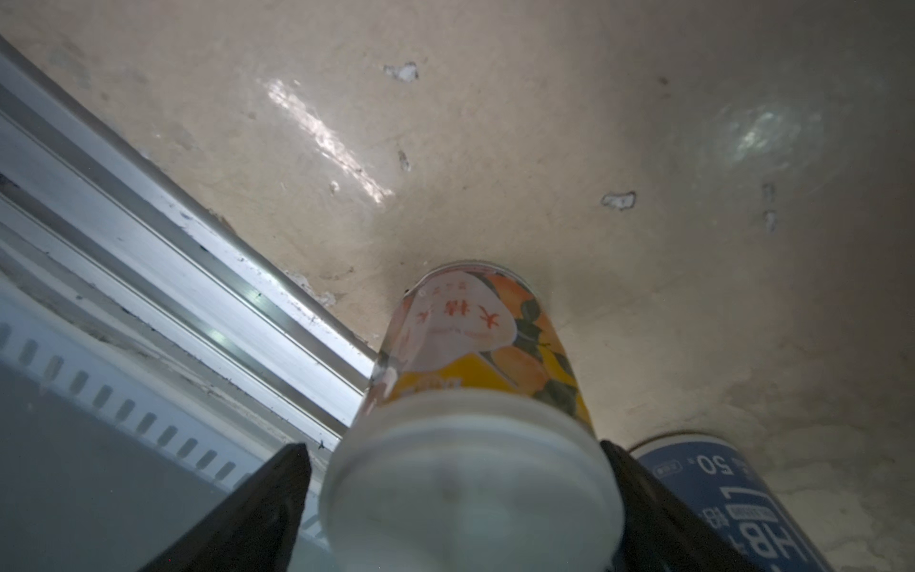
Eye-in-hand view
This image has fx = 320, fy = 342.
Right now, the steel pull-tab can @ (472, 479) is 38 mm from the gripper tips.
